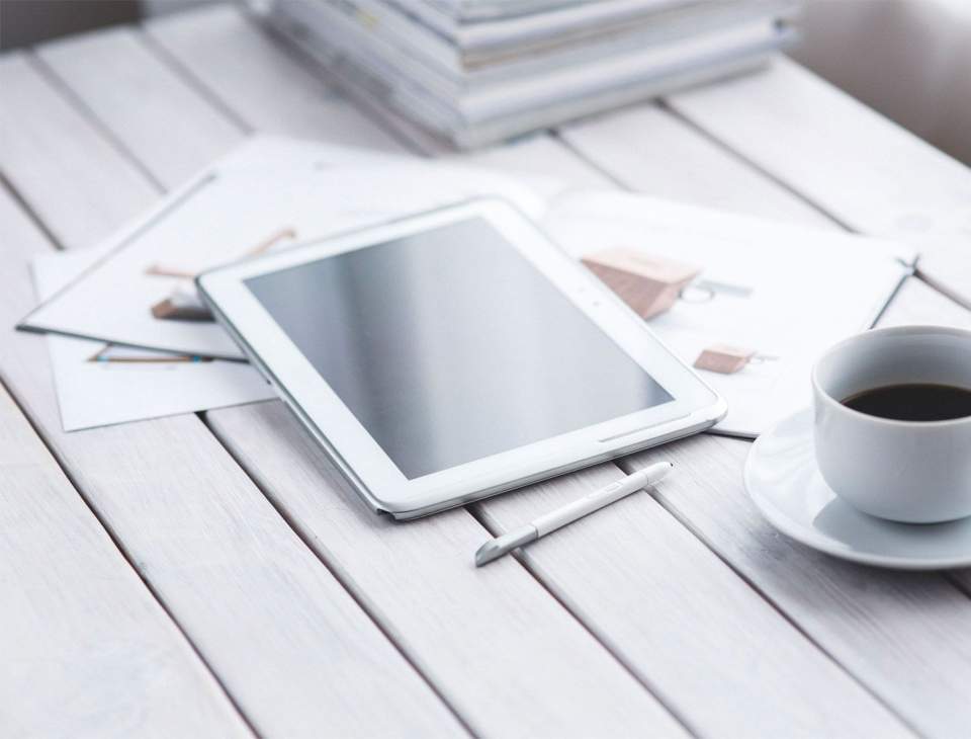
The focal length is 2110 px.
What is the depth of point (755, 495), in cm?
104.1
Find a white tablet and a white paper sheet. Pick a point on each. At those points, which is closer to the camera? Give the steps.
White tablet: at (456, 356), depth ≈ 113.7 cm
White paper sheet: at (246, 223), depth ≈ 132.8 cm
Depths: 113.7 < 132.8
Answer: white tablet
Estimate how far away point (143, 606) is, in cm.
101.8
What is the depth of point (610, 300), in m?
1.172
